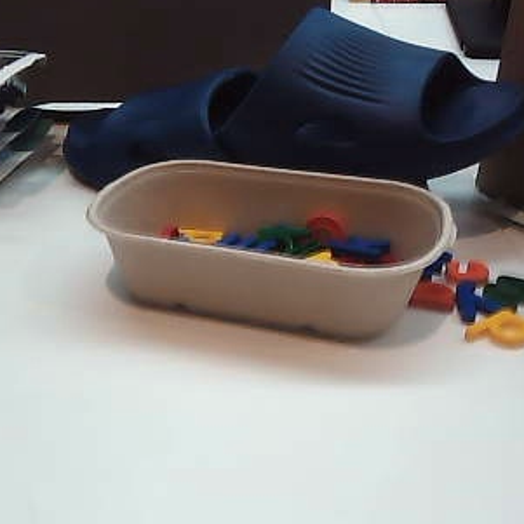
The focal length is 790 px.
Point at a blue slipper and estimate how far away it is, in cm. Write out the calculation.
Location: (352, 100)
Opposite edges: (296, 28), (298, 168)
Apparent size = sqrt((298 - 296)^2 + (168 - 28)^2) = 140 px
Actual size: about 8.3 cm
Distance = focal length * actual size / apparent size = 790 * 8.3 / 140 = 46.8 cm
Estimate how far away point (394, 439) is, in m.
0.338
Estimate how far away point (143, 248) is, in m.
0.402
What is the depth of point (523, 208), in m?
0.521
